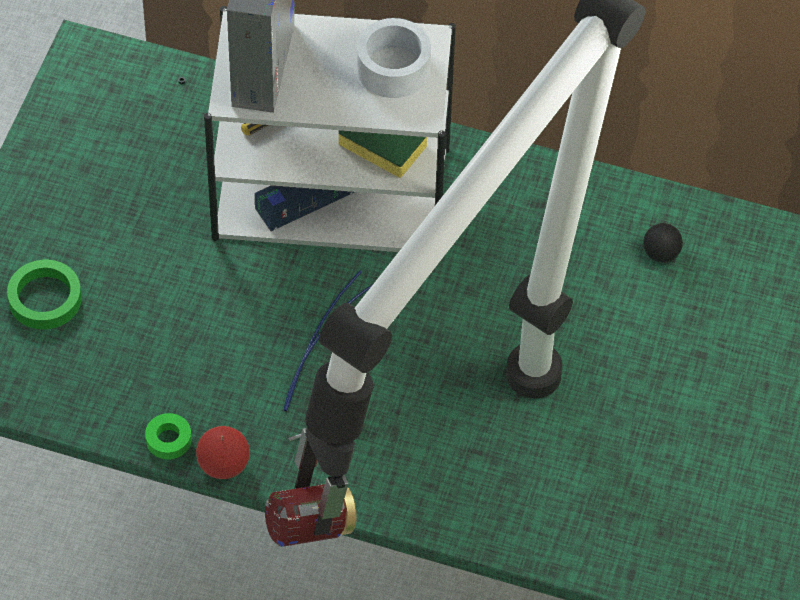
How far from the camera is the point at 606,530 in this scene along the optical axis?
13.417 feet

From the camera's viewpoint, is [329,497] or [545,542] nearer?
[329,497]

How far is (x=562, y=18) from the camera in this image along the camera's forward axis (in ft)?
15.44

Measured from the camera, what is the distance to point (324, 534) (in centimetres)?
375.5

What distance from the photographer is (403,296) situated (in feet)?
11.69

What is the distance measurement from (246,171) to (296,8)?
2.413 ft

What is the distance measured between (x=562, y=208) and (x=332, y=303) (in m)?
0.51

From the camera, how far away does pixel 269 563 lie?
5.06 metres

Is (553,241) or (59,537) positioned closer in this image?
(553,241)

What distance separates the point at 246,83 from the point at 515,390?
57.6 centimetres

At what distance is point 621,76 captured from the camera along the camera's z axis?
15.671ft

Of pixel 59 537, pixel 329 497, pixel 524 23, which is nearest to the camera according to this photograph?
pixel 329 497

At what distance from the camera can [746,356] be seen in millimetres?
4248

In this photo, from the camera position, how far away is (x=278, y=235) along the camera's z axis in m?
4.34

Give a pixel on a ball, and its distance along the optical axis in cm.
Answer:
(663, 242), 429.1 cm

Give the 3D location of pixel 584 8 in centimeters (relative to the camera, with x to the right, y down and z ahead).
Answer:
(22.4, -35.4, 364.5)

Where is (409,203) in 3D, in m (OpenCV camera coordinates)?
(0.014, -0.141, 4.372)

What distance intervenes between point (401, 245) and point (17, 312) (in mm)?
558
